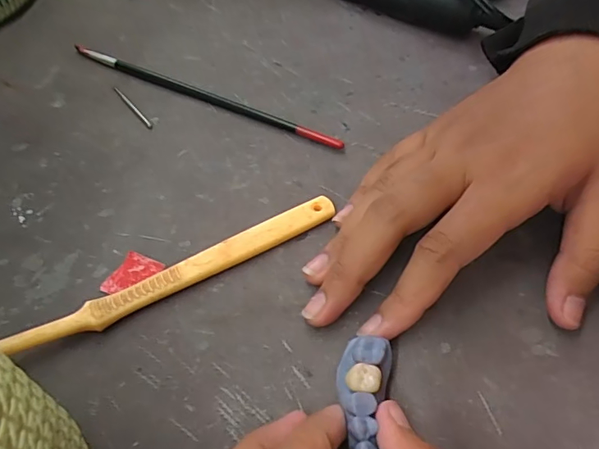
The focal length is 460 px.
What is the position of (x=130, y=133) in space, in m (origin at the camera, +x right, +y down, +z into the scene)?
(-0.086, -0.047, 0.236)

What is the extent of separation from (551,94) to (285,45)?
15.5 cm

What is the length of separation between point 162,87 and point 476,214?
181mm

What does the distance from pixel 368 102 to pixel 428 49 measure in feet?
0.204

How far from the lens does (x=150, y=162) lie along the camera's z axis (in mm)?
225

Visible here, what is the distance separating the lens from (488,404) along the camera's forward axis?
16.2cm

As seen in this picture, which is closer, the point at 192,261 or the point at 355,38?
the point at 192,261

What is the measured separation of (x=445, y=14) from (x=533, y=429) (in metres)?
0.231

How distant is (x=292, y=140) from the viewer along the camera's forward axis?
0.234m

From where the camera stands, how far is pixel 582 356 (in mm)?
173

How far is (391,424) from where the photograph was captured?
14.2 centimetres

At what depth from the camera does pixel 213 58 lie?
270 millimetres

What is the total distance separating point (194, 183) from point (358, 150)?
0.083 m

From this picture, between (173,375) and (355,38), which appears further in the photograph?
(355,38)

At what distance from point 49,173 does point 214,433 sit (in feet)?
0.478

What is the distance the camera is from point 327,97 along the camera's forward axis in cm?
25.4

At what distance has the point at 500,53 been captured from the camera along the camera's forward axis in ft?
0.741

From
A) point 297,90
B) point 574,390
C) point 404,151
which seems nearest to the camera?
point 574,390

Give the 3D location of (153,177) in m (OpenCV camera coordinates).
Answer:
(-0.069, -0.022, 0.220)

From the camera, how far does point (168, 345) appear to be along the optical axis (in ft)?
0.570

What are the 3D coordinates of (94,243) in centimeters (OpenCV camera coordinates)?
(-8.8, 0.8, 19.9)

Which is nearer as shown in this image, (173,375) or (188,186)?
(173,375)

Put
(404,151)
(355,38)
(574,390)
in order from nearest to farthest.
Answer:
(574,390) → (404,151) → (355,38)
